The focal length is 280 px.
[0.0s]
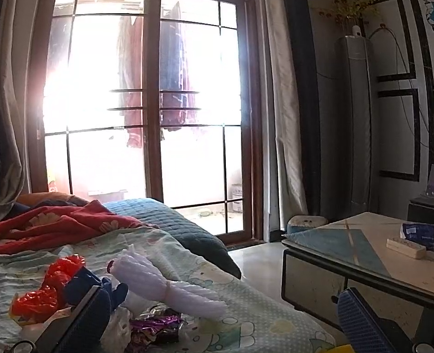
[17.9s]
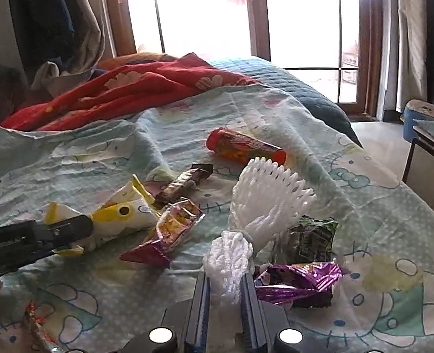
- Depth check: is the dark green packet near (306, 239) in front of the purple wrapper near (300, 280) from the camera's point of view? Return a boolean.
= false
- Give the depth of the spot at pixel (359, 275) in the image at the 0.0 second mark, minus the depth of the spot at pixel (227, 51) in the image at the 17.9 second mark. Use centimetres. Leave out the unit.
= -90
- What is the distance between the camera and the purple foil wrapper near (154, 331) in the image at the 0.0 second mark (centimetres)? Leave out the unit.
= 27
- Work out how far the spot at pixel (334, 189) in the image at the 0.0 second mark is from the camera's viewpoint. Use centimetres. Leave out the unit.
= 231
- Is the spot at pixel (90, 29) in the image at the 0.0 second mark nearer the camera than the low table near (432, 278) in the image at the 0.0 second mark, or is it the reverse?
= low table near (432, 278) in the image at the 0.0 second mark
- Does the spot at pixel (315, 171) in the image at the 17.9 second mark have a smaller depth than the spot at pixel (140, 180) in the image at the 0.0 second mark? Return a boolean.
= true
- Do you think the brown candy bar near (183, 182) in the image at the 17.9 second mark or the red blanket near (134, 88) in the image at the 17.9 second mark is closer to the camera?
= brown candy bar
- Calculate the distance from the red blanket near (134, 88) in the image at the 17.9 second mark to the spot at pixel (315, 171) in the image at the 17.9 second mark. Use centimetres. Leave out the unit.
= 41
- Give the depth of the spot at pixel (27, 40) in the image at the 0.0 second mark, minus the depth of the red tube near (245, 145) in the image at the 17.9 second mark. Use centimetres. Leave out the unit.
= 103
